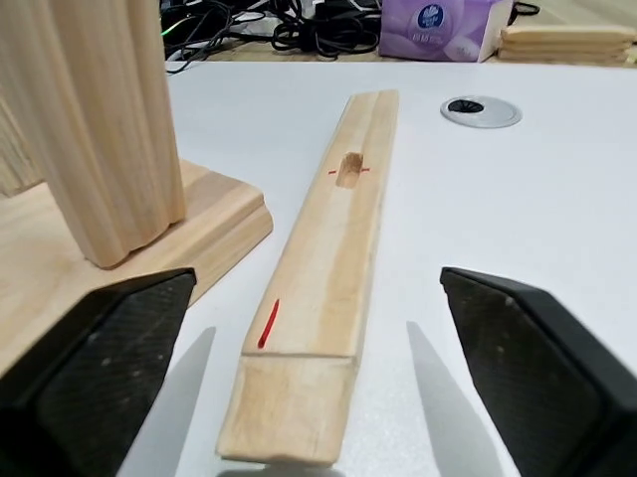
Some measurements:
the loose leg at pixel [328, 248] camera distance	11.8 cm.
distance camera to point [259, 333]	9.6 cm.
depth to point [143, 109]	9.9 cm.
